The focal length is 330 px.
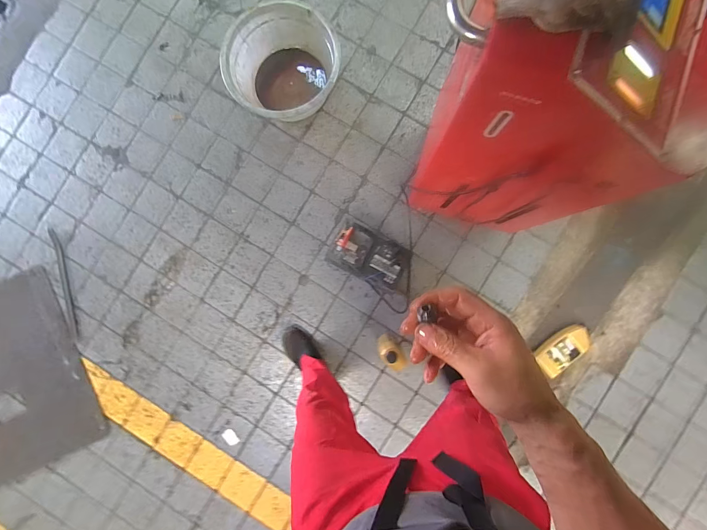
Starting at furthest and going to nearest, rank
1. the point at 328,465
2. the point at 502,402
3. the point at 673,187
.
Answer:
the point at 673,187, the point at 328,465, the point at 502,402

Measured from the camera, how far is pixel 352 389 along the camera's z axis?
130.9cm

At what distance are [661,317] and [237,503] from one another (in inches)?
71.20

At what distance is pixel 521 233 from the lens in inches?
50.59

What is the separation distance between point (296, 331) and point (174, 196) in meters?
0.748

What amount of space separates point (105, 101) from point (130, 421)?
133.7 centimetres

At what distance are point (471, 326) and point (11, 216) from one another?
1.906m

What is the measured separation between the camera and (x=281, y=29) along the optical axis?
1256 millimetres

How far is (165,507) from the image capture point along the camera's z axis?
1.348 metres

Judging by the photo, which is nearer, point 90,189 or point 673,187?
point 673,187

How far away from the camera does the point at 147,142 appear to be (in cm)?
139.2

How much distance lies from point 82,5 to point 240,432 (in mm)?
1898

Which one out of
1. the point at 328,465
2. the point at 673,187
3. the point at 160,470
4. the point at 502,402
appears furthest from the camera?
the point at 160,470

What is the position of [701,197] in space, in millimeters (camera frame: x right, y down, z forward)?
(1306, -252, 1246)

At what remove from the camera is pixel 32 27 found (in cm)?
141.9

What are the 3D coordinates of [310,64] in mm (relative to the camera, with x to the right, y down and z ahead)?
(-174, -808, 1334)

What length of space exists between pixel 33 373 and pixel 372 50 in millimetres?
1923

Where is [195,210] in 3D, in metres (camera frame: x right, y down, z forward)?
(-0.650, -0.226, 1.369)

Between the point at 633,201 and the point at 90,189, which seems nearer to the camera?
the point at 633,201

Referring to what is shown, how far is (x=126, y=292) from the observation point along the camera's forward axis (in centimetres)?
137.3

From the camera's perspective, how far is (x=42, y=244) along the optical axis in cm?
139.2

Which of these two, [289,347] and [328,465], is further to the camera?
[289,347]

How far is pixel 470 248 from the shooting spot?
1299 millimetres
